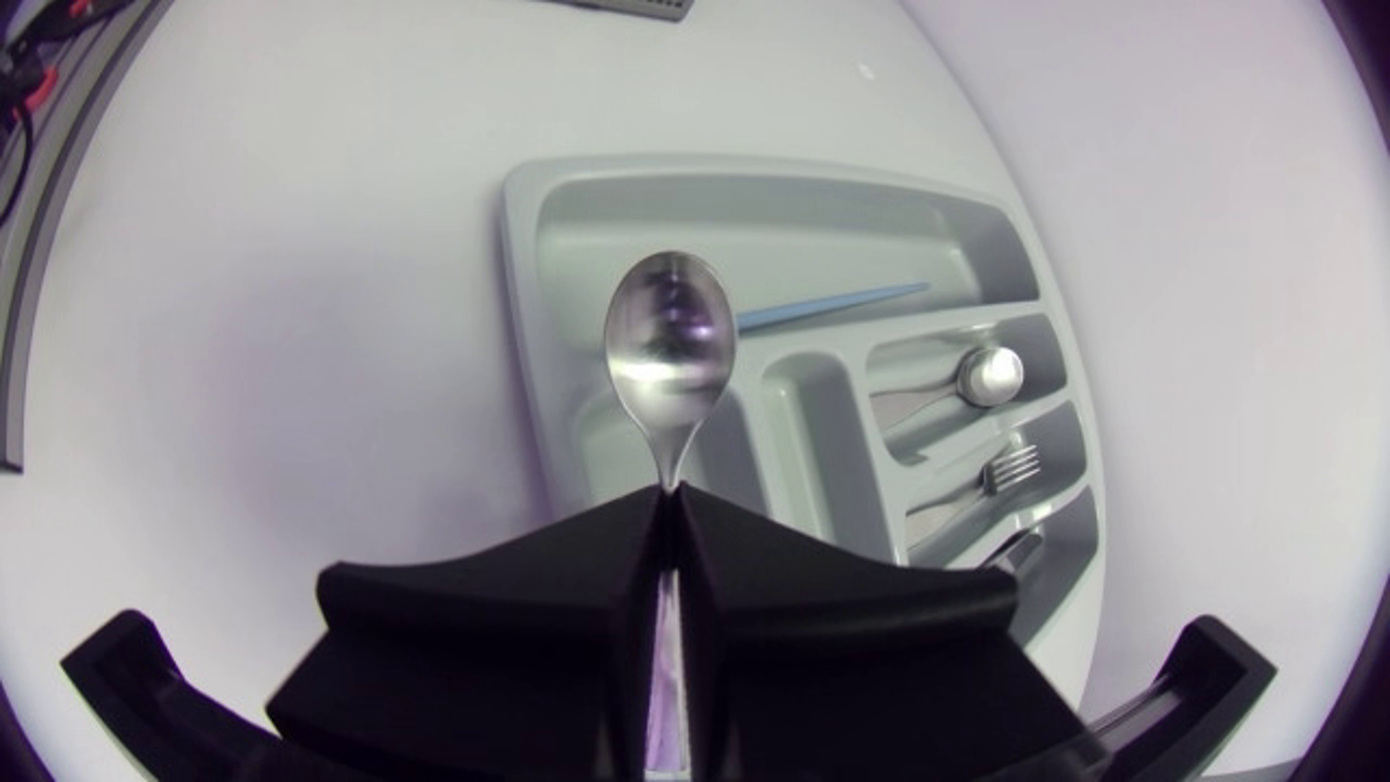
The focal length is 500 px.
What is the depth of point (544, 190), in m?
0.170
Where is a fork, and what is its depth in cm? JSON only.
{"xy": [1015, 465], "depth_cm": 28.7}
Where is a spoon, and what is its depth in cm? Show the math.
Position in the image: (667, 326)
Endpoints: (609, 372), (730, 372)
Span in the image = 730 - 609 = 121 px
True span ≈ 2.5 cm
Distance = focal length · true span / span in the image = 500 · 2.5 / 121 = 10.3 cm
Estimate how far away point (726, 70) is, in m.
0.294
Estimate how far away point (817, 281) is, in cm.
26.0
